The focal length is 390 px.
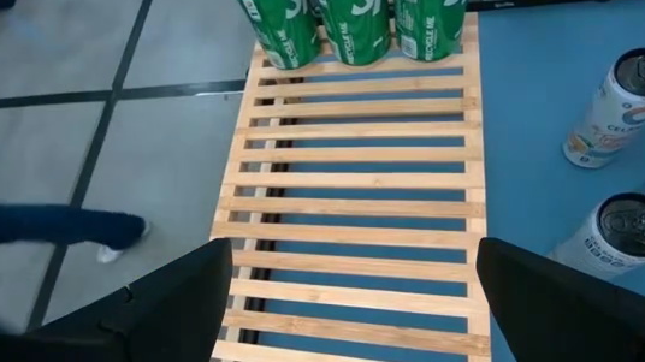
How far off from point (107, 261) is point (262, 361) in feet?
4.685

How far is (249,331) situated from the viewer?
339mm

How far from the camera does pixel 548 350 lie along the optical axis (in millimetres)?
79

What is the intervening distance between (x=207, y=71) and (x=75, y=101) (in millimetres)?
727

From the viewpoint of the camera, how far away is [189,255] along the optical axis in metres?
0.091

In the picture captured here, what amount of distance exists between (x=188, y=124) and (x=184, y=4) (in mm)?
786

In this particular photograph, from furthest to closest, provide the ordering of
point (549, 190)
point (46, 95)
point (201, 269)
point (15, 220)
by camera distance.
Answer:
point (46, 95)
point (15, 220)
point (549, 190)
point (201, 269)

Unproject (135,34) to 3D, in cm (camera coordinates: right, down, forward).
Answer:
(-98.0, -76.8, 202.6)

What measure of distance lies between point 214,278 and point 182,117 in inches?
68.40

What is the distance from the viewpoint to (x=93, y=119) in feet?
6.001

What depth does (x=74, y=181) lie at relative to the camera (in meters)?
1.696

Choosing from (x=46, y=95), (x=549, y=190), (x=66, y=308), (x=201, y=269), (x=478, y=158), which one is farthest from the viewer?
(x=46, y=95)

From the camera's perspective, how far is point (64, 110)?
1.910 m

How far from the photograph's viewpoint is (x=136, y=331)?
6.1 cm

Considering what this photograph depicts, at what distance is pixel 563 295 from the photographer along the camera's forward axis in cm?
7.4

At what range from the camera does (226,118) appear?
163.2 centimetres

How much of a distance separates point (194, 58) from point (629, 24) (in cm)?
169.4

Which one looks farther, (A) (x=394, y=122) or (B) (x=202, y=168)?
(B) (x=202, y=168)

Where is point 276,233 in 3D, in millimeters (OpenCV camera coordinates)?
(-44, 50, 364)

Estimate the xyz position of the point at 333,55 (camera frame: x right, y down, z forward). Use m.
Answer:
(0.012, -0.139, 0.436)

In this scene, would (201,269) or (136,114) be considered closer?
(201,269)

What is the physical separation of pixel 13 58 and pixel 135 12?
2.590 feet
